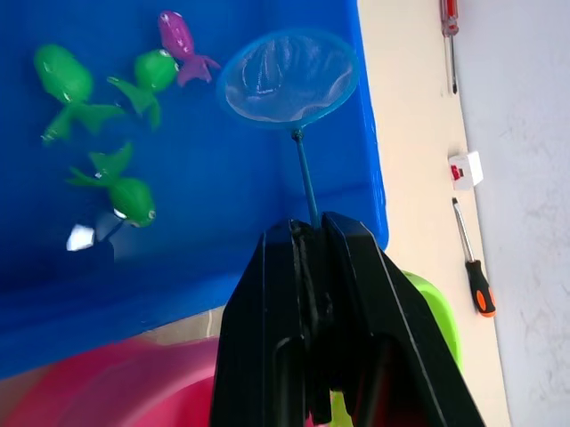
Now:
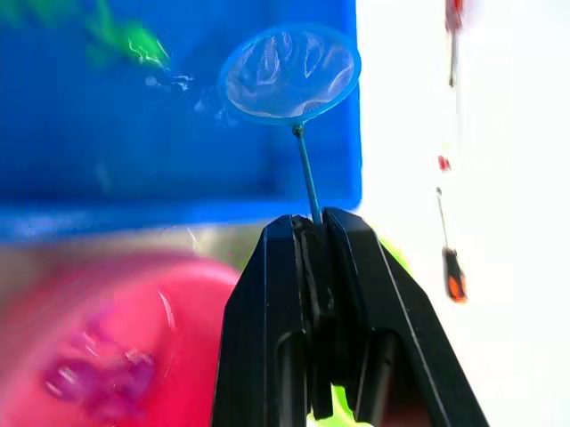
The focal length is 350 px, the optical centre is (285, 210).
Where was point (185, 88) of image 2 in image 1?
moved
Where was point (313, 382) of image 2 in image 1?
on the gripper
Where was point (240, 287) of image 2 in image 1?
on the gripper
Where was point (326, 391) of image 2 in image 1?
on the gripper
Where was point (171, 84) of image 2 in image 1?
moved
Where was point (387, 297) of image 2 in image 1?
on the gripper
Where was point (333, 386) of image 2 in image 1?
on the gripper
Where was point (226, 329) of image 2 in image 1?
on the gripper
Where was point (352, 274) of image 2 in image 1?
on the gripper
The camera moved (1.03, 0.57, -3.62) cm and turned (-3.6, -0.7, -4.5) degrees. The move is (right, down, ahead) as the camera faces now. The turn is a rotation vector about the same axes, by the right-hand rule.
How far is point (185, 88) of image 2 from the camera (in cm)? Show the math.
In image 1: it moved, so can't triangulate
Estimated depth ≈ 19.0 cm
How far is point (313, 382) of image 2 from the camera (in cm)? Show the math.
In image 1: it moves with the camera, so can't triangulate
Estimated depth ≈ 6.4 cm
